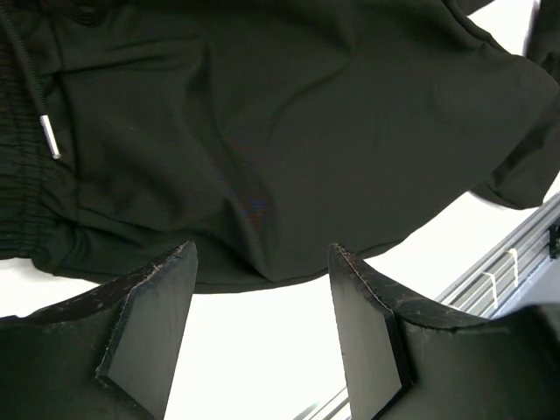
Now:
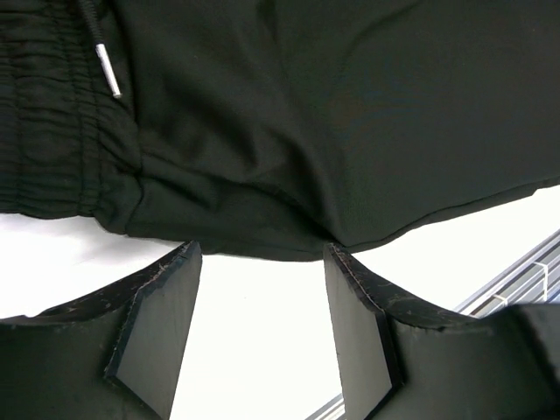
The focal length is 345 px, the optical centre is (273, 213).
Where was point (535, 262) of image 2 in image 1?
[484, 272]
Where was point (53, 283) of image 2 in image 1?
hidden
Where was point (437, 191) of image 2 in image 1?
[380, 217]
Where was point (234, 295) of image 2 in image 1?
[200, 322]
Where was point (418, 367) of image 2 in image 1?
on the gripper
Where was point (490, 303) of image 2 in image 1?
hidden
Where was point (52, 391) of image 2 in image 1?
on the gripper
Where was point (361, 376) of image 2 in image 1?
on the gripper
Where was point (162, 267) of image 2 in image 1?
on the gripper
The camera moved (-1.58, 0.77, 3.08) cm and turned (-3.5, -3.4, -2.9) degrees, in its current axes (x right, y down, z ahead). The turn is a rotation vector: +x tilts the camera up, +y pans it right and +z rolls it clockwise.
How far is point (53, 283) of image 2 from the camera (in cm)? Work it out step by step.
In image 1: hidden, so can't triangulate
Depth by eye ≈ 16.7 cm
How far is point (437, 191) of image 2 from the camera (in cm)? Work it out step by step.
In image 1: (380, 217)
Lens distortion: small
Corrected for the turn = (380, 217) rotated by (3.5, 3.4, 2.9) degrees = (403, 202)
Disparity in x = 403 - 437 = -34 px
Pixels from centre = 403 - 273 = 130 px
Depth = (focal length · move right - pixels from centre · move ahead) / disparity = (345 · (-1.58) - 130 · 3.08) / (-34) = (-545.1 - 400.4) / (-34) = -945.5 / (-34) = 27.8 cm
